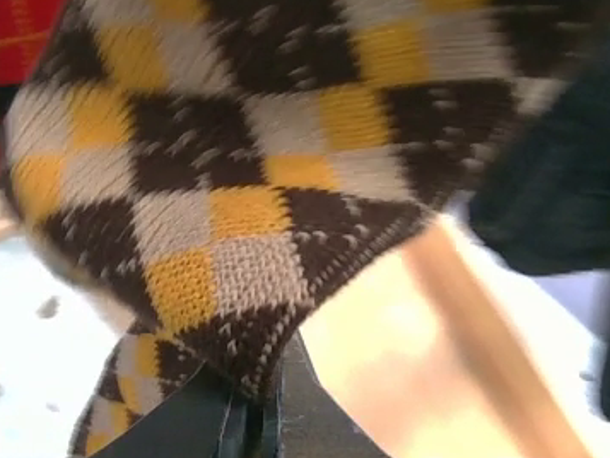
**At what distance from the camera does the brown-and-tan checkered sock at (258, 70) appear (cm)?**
Depth: 10.7 cm.

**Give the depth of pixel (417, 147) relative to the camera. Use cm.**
About 10.1 cm from the camera.

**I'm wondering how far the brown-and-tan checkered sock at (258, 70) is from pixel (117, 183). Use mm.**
Roughly 30 mm.

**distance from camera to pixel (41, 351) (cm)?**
Looks like 35.2 cm.

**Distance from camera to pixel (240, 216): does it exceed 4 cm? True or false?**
true

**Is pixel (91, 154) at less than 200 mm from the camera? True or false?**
true

